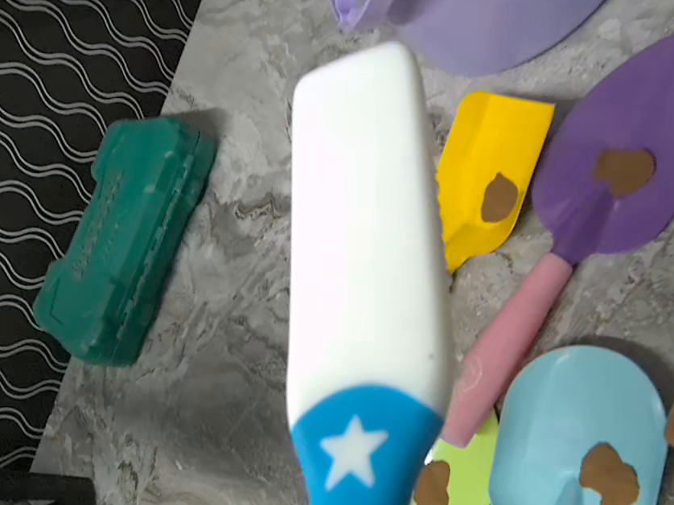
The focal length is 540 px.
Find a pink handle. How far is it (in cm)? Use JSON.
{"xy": [505, 342], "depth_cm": 26.6}
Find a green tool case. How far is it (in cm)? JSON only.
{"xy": [97, 301], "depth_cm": 51.7}
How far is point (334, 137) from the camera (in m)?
0.12
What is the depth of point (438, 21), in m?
0.30
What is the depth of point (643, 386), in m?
0.23
